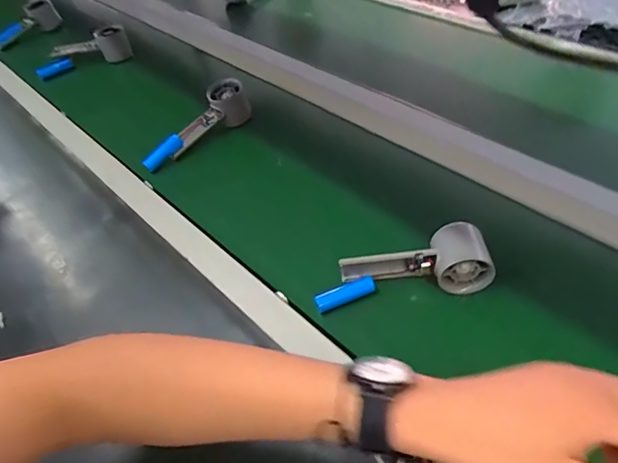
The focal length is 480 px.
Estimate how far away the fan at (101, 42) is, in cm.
92.7
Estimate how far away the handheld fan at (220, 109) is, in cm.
73.3
